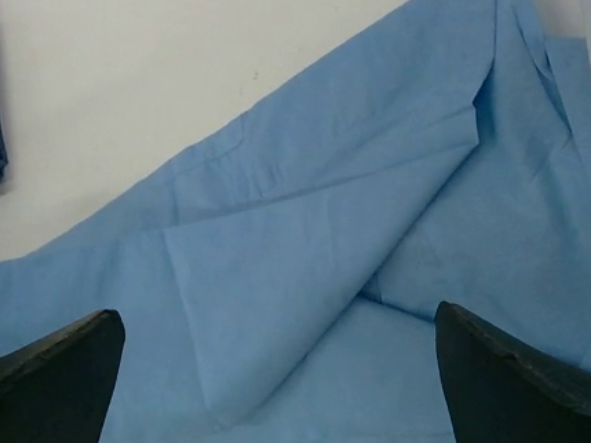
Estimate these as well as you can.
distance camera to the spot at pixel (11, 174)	24.8in
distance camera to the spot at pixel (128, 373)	18.7in
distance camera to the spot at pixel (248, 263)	15.9in
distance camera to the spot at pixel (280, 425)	15.6in
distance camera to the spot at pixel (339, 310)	14.3in
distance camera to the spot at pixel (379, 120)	13.3in
